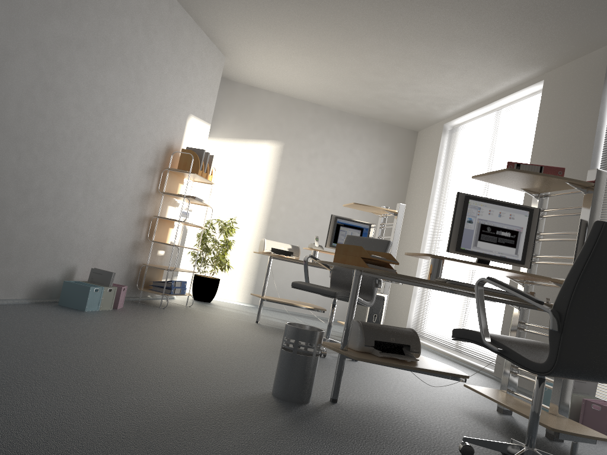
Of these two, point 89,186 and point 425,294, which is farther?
point 425,294

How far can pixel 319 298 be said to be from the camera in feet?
24.4

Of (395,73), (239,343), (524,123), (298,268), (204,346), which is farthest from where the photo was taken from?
(298,268)

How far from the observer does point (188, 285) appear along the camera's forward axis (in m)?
7.04

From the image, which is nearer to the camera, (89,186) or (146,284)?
(89,186)

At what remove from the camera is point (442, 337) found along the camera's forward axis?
6315mm

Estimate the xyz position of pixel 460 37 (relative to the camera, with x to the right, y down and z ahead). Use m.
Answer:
(1.42, -1.73, 4.76)

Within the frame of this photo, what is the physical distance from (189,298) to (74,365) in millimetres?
4164

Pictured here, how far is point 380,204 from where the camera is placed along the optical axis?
25.3 feet

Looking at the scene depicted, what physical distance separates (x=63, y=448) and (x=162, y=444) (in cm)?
31

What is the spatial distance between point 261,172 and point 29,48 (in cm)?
399

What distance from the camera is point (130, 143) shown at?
15.9 feet

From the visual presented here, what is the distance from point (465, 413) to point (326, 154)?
4.90 metres

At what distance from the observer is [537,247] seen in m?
3.47

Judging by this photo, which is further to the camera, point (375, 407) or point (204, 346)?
point (204, 346)

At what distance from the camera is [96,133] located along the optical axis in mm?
4368

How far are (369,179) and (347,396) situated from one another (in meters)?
5.01

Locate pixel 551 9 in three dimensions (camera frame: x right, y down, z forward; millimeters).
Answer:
(1912, -1679, 4052)

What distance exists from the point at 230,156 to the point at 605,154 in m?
4.55

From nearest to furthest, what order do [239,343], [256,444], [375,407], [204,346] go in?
[256,444], [375,407], [204,346], [239,343]

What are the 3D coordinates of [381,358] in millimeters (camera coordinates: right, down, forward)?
(411, 692, 2770)

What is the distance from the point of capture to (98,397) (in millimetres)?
2105

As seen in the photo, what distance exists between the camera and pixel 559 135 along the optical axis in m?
4.74
